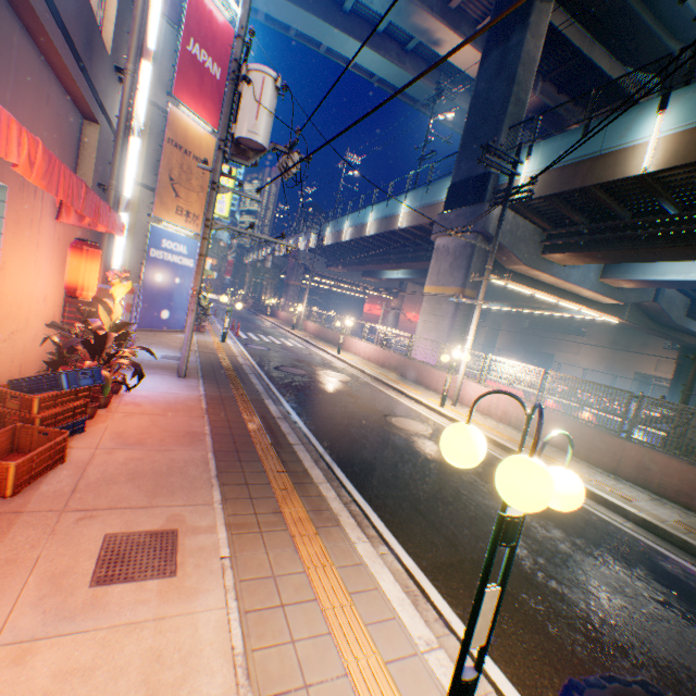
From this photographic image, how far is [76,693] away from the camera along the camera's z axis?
2176 mm

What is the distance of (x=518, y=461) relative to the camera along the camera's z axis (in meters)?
1.78

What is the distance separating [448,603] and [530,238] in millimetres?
18445

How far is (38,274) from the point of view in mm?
5527

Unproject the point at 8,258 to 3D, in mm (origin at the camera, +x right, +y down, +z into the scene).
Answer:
(-4410, -1164, 4516)

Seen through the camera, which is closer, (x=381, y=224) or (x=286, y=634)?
(x=286, y=634)

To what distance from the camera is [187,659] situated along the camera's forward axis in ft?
8.23

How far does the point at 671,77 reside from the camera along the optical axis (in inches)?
441

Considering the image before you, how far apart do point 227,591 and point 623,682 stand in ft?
12.7

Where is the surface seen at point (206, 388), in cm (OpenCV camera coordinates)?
(-363, 104, 889)

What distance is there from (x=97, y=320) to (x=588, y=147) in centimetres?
1712

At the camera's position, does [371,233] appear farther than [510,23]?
Yes

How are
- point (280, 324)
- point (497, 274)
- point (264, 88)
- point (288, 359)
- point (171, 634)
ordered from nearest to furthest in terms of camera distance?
point (171, 634)
point (264, 88)
point (288, 359)
point (497, 274)
point (280, 324)

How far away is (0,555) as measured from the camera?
3.00 m

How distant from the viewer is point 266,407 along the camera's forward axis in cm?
850

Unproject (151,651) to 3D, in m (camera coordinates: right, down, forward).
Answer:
(-1.41, 2.19, 2.51)

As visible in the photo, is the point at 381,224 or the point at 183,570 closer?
the point at 183,570

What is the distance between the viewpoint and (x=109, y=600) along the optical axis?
2811 mm

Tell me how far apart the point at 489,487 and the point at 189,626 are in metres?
6.15

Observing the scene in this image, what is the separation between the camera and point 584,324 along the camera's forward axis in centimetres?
5284

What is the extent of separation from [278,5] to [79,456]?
33.1m

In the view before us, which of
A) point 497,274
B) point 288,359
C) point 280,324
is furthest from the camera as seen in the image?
point 280,324

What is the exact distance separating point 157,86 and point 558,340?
60085 millimetres
